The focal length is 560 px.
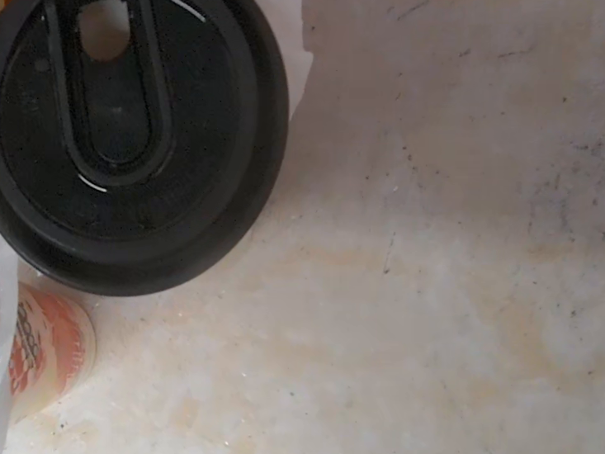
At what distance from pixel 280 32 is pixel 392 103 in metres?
0.183

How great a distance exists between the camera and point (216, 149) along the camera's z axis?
5.72 inches

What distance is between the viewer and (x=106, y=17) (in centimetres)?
14.8

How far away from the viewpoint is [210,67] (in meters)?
0.146

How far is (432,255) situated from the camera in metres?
0.336

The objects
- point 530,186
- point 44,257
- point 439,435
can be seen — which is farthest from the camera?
point 530,186

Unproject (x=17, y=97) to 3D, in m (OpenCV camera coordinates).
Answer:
(-0.074, -0.033, 0.136)

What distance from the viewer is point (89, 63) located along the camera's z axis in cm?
14.4

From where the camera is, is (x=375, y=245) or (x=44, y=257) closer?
(x=44, y=257)

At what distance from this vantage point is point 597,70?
0.356 m

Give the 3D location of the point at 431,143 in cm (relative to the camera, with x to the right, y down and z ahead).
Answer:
(6.2, -4.0, 34.5)

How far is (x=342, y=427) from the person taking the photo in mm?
318

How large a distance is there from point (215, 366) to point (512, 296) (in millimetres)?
156

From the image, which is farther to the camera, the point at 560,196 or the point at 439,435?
the point at 560,196

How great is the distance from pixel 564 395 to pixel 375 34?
20.2 centimetres

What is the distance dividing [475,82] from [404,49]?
0.040 m

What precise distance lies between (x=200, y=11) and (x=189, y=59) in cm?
1.1

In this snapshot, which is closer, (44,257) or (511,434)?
(44,257)

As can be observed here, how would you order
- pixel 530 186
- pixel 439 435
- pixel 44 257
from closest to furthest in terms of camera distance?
pixel 44 257, pixel 439 435, pixel 530 186

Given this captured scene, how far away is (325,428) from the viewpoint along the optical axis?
1.041ft

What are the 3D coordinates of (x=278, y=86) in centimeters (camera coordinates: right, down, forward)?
(-0.8, -3.4, 15.7)

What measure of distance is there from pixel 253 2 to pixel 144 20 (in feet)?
0.101

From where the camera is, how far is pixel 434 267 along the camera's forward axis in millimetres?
335
